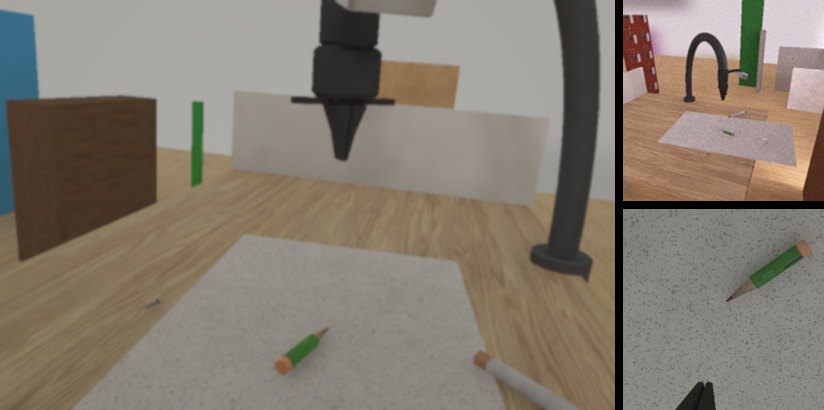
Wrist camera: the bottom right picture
The marker at (773, 269): less than 50 cm from camera? Format: JSON -> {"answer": true}
What depth would a depth sensor at the camera report for pixel (661, 375) in cm? No need to be exact. Format: JSON -> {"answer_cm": 36}
how far away is pixel (661, 375) from pixel (741, 299)
Measure in cm. No need to be exact. Format: JSON -> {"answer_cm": 12}
What's the camera's distance to pixel (640, 229) in cm? No need to be exact. Format: JSON -> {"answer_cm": 32}
Given 20 cm, is pixel (801, 346) nearer the camera than that? Format: JSON -> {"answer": false}
Pixel (741, 299) — depth in cm? No need to be exact. Format: JSON -> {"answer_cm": 33}
